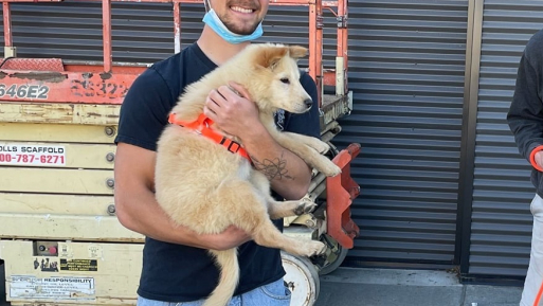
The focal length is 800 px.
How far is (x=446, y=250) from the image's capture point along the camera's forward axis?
6.18 metres

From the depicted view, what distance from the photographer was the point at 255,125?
220 centimetres

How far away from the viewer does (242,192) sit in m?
2.33

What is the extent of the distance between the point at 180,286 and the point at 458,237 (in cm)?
418

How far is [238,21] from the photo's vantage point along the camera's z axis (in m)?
2.30

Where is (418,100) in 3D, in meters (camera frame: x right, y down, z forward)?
(1.13, -0.41, 6.10)

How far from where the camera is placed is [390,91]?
6.15 m

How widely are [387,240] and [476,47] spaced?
1.68 meters

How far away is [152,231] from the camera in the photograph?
2.21 m

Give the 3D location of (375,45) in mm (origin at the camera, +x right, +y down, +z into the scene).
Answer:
(797, -830, 6128)

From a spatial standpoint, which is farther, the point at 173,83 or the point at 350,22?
the point at 350,22

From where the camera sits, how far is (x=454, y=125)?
6.03m

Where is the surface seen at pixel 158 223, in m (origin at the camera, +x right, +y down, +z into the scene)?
(-0.29, 0.19, 2.20)

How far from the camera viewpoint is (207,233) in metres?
2.19

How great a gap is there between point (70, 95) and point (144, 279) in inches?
113

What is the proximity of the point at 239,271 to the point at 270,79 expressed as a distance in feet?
1.82

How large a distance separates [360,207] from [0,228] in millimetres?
2558

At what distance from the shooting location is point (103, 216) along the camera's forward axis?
520 cm

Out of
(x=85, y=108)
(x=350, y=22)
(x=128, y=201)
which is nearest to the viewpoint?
(x=128, y=201)

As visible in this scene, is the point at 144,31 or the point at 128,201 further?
the point at 144,31

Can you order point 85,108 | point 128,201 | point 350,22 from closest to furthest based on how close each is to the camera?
point 128,201 < point 85,108 < point 350,22

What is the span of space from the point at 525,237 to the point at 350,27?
2.09m

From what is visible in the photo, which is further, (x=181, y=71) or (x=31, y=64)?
(x=31, y=64)
